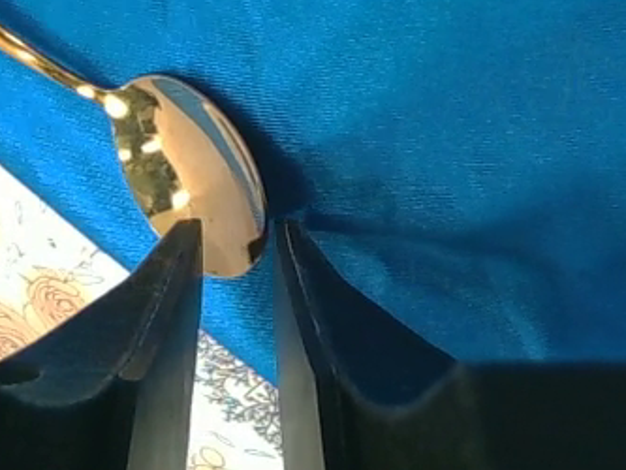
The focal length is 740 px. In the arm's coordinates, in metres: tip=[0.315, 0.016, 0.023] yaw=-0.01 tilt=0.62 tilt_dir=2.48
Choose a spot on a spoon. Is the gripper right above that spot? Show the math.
Spoon: at (187, 160)
Where the gripper would land: (236, 236)
Offset right in the image ≈ -0.010 m
Offset up in the image ≈ 0.017 m
Image right, in the arm's axes = (cos(yaw), sin(yaw)) = (cos(-0.01), sin(-0.01)) = (1.000, -0.010)
Image up, in the arm's axes = (-sin(yaw), cos(yaw)) = (0.010, 1.000)
Move = offset right × image right + offset up × image up = -0.010 × (1.000, -0.010) + 0.017 × (0.010, 1.000) = (-0.010, 0.017) m
New position = tip + move = (0.315, 0.016) + (-0.010, 0.017) = (0.305, 0.033) m
Length of the move = √((-0.010)² + 0.017²) = 0.01972 m
Lined up (within 0.02 m)? 0.01972 < 0.02, so yes
